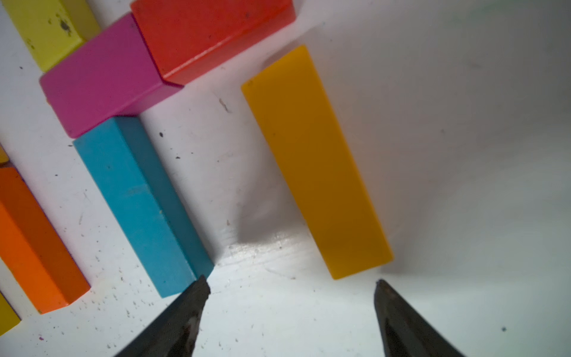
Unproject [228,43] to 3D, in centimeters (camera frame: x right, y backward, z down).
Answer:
(-2.2, -7.8, -4.9)

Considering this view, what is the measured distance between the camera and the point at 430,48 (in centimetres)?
7.7

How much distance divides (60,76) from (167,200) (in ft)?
0.22

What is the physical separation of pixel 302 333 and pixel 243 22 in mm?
150

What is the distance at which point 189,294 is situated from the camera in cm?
8.3

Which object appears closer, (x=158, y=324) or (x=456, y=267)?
(x=158, y=324)

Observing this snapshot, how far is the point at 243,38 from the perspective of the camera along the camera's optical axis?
7.8cm

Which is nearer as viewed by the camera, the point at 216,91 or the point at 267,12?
the point at 267,12

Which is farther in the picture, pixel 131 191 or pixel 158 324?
pixel 131 191

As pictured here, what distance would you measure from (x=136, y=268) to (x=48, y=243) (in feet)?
0.19

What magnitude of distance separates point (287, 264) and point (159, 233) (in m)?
0.07

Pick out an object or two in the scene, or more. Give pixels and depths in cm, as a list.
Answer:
- amber leg (315,160): 8.1 cm

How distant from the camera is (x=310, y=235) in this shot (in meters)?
0.10

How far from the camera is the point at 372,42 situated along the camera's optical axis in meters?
0.08

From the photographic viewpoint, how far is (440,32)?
7.6 cm

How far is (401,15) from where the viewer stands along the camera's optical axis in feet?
0.25

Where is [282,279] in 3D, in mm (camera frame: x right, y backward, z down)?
(-1, -113, 54)

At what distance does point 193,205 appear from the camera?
112mm
